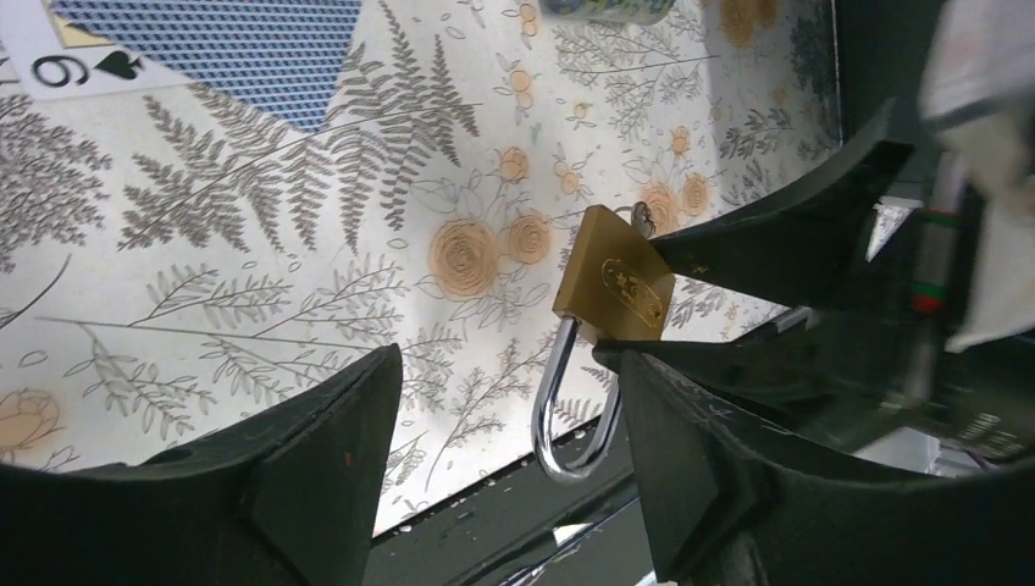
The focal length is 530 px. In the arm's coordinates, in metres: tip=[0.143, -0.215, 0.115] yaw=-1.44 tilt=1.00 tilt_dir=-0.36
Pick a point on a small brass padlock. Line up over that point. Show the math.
Small brass padlock: at (615, 287)
Going straight down, the gripper lands at: (374, 332)
Offset right in the picture ≈ 0.075 m
Offset up in the picture ≈ 0.020 m
Picture right, in the arm's axes = (cos(yaw), sin(yaw)) = (cos(-1.44), sin(-1.44)) = (0.130, -0.991)
Picture up, in the arm's axes = (-sin(yaw), cos(yaw)) = (0.991, 0.130)
Move = offset right · picture right + offset up · picture up = 0.075 · (0.130, -0.991) + 0.020 · (0.991, 0.130) = (0.030, -0.072) m
New position = tip + move = (0.143, -0.215) + (0.030, -0.072) = (0.173, -0.287) m
Length of the move = √(0.030² + (-0.072)²) = 0.078 m
Lined up before the move (within 0.02 m)? 0.078 ≥ 0.02, so no
